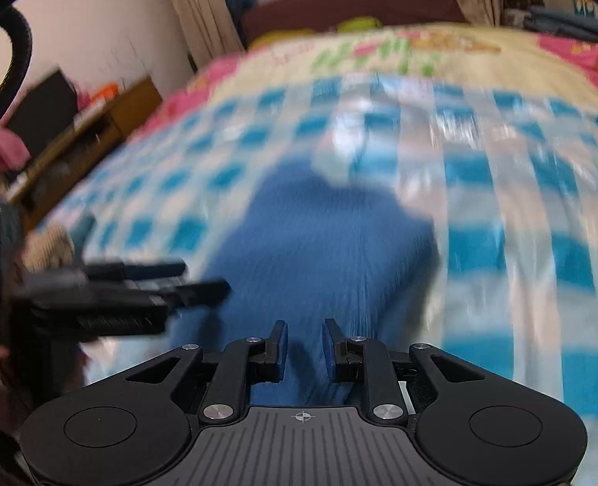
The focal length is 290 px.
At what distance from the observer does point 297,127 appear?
1.448 feet

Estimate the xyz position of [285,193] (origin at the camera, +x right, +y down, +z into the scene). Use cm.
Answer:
(-1.3, -4.9, 27.9)

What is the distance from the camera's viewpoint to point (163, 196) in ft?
1.401

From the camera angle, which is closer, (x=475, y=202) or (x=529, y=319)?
(x=529, y=319)

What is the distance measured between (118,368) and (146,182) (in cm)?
35.0

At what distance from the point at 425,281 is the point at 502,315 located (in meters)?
0.068

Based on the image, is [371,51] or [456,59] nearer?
[456,59]

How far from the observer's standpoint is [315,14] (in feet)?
5.113

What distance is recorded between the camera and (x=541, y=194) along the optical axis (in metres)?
0.213

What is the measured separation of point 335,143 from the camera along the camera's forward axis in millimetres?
372

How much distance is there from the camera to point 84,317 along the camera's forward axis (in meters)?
0.109

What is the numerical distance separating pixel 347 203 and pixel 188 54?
2.561m

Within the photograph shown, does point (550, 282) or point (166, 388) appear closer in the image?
point (166, 388)

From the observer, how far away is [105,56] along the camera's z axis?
1.345 metres

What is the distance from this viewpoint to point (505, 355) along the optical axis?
0.471 feet

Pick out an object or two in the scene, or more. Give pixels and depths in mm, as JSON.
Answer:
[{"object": "wooden side table", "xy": [90, 124], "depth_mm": 1084}, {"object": "garment", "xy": [322, 252], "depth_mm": 209}]

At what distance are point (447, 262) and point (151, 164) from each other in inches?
22.08

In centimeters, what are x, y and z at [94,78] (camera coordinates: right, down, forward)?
(-136.2, -111.4, 132.3)
